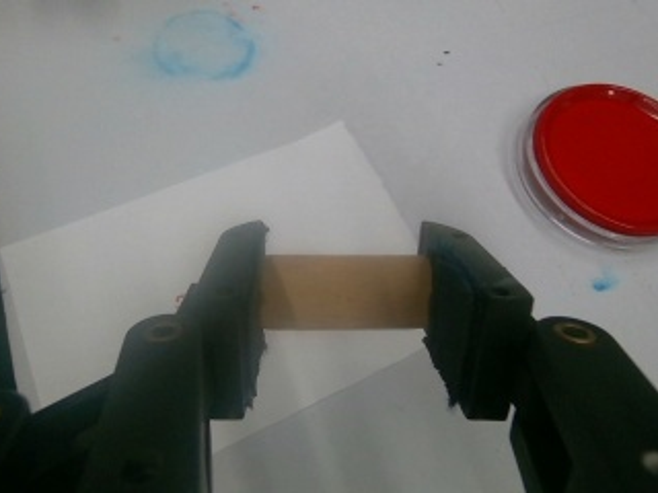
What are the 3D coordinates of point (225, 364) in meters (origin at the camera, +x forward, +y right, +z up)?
(0.073, -0.017, -0.020)

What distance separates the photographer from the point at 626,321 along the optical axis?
0.607ft

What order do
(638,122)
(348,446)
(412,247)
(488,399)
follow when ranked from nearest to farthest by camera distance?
(488,399), (348,446), (412,247), (638,122)

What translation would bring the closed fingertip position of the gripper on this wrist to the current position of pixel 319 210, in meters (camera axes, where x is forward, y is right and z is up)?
(0.074, -0.007, 0.024)

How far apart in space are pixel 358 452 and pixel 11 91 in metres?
0.212

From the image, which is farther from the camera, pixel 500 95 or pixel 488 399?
pixel 500 95

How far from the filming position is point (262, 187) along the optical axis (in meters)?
0.188

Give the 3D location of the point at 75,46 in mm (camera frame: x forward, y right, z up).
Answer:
(205, -121, 96)

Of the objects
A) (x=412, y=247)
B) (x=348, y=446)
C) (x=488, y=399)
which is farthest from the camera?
(x=412, y=247)

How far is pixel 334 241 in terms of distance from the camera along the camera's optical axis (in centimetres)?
18.3

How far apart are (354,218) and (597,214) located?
0.098m

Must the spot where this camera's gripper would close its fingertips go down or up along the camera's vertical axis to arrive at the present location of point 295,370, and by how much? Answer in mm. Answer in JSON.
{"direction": "down", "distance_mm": 37}

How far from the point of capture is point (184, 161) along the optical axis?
18.9 cm

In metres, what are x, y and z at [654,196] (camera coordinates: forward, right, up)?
(0.194, 0.137, 0.021)

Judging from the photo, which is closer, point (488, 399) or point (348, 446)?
point (488, 399)

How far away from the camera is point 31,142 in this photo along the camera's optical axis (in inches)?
7.25

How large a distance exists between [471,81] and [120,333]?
19.6 centimetres

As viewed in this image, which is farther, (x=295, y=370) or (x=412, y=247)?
(x=412, y=247)

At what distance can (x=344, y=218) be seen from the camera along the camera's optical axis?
0.187 meters

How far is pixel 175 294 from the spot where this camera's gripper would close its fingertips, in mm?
83

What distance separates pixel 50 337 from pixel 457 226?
0.165 m

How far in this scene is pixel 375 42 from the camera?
8.88 inches

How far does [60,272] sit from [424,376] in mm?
144

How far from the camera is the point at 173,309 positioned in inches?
6.51

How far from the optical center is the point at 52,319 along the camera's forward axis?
159 millimetres

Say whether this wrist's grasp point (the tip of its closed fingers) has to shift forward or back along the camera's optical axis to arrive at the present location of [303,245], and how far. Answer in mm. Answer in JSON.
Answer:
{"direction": "forward", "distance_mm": 68}

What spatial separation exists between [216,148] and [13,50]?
111 mm
